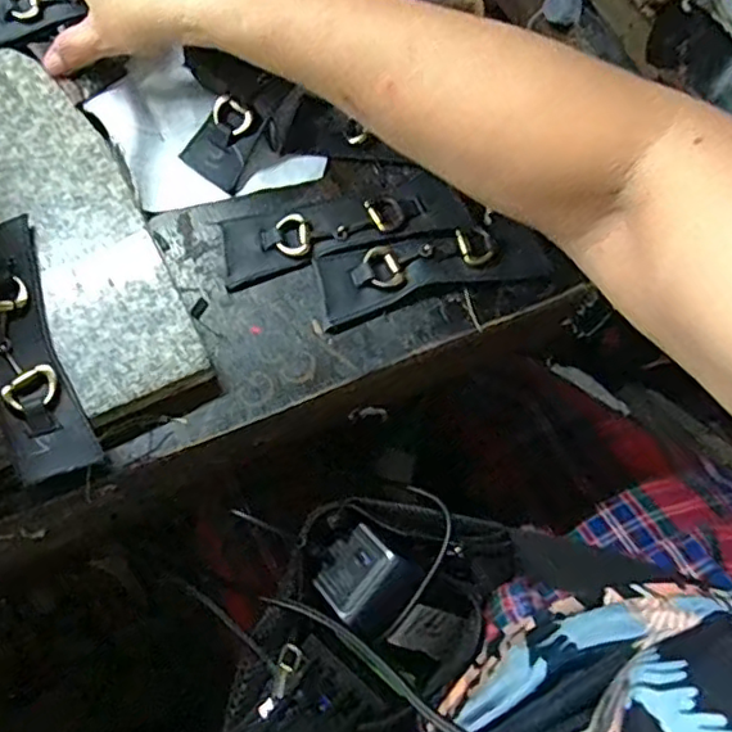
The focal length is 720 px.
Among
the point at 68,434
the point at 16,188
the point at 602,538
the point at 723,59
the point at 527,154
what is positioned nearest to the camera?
the point at 527,154

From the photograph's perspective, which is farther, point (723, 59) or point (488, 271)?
point (723, 59)

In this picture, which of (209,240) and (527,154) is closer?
(527,154)

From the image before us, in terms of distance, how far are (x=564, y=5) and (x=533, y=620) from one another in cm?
102.4

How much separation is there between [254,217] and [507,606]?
0.263m

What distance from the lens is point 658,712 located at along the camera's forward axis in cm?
25.2

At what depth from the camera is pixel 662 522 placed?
1.663 feet

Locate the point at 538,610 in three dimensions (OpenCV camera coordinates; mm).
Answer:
(92, 132, 407)

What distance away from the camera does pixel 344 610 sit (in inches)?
15.69

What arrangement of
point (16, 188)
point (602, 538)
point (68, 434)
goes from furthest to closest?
point (602, 538)
point (16, 188)
point (68, 434)

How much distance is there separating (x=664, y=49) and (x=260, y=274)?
0.510 m

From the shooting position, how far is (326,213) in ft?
1.325

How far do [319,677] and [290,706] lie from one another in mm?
21

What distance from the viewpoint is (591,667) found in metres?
0.343

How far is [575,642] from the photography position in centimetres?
37.3

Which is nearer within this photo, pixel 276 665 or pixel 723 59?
pixel 276 665

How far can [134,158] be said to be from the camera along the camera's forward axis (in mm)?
388

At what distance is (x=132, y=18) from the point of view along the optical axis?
1.127ft

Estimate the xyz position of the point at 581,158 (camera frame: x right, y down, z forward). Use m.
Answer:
(0.085, -0.083, 0.289)

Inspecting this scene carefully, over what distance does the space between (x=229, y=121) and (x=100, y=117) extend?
7.3cm

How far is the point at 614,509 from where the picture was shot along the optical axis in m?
0.526

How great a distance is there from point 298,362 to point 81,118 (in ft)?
0.619

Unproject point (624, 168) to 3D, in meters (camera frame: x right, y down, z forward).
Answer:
(0.101, -0.078, 0.288)
